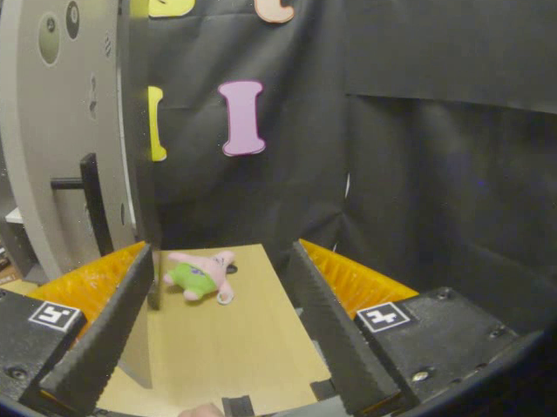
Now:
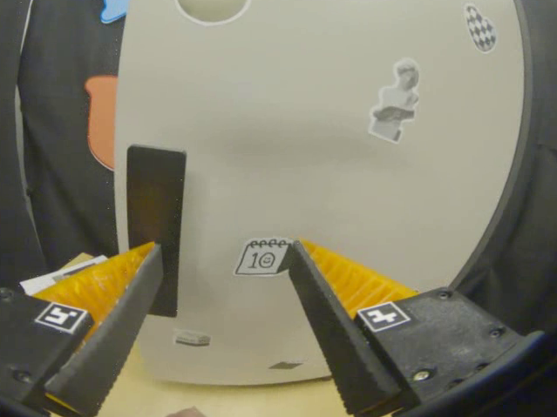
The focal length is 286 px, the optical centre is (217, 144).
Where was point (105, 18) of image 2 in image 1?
out of view
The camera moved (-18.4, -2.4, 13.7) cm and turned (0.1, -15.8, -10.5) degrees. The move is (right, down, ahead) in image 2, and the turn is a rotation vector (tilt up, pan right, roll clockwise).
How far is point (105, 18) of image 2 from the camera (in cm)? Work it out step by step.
In image 1: out of view, so can't triangulate
Depth ~ 76.3 cm
